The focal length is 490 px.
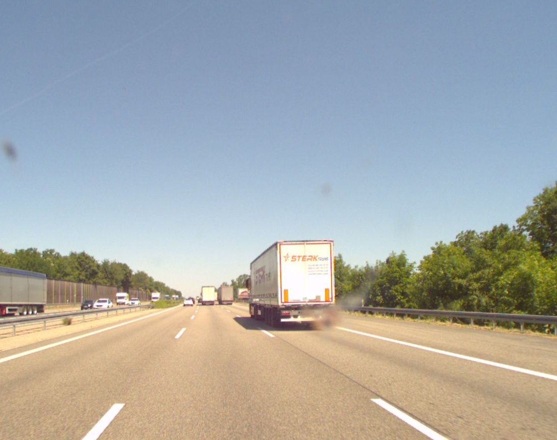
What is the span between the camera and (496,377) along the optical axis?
923 cm

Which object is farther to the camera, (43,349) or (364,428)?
(43,349)

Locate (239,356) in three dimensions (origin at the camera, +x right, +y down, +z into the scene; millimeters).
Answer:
(-1055, 3456, 12171)

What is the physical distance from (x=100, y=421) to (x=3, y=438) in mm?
1137

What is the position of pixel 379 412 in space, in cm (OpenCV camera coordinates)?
(126, 245, 625)

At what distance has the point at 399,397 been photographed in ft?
23.8

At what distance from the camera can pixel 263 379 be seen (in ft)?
28.6

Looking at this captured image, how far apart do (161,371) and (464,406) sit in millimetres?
5677

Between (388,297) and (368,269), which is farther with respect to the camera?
(368,269)

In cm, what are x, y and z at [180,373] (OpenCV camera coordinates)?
(-198, 302, 931)

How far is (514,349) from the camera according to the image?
14501 mm

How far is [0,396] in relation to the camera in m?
6.77

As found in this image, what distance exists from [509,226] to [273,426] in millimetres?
87241

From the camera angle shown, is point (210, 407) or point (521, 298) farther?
point (521, 298)

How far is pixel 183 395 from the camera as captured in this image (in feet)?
23.3

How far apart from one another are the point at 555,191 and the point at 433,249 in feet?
108

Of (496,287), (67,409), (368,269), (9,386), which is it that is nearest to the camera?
(67,409)

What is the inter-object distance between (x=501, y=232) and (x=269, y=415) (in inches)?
3380

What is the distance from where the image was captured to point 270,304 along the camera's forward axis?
24.8 m

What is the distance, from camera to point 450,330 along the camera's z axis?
21942 mm

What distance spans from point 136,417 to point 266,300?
2129 centimetres

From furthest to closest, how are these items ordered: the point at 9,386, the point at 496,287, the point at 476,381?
the point at 496,287 > the point at 476,381 > the point at 9,386

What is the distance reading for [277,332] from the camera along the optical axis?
2041 centimetres
